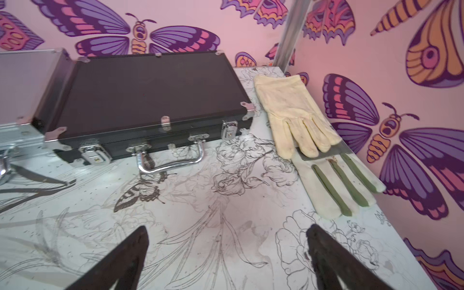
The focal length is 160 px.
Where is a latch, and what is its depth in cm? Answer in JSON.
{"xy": [95, 154], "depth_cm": 23.5}
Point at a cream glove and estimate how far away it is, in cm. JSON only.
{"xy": [297, 118], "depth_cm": 33.8}
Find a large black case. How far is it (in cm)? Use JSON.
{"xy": [121, 96], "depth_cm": 27.1}
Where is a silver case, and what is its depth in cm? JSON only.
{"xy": [36, 73], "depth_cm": 28.3}
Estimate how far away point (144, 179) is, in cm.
25.5
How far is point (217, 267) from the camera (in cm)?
19.8
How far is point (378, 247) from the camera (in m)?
0.230
